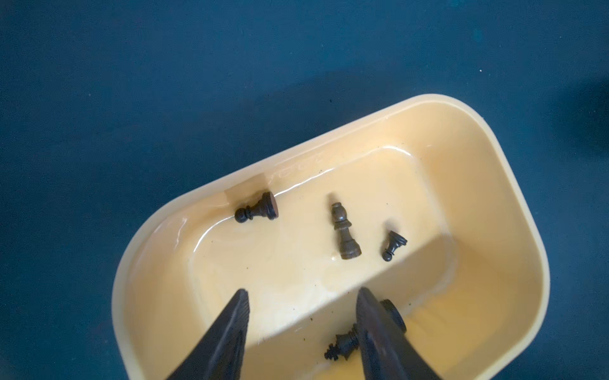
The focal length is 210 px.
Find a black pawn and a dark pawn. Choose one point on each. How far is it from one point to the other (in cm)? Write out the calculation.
Black pawn: at (396, 240), depth: about 17.7 cm
Dark pawn: at (265, 209), depth: about 16.0 cm
Difference across the image: about 10.9 cm
Depth difference = 17.7 - 16.0 = 1.7 cm
Straight-line distance = sqrt(difference across the image^2 + depth difference^2) = sqrt(10.9^2 + 1.7^2) = 11.0 cm
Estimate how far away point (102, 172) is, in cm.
15.9
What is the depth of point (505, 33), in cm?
23.6
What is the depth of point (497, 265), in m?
0.16
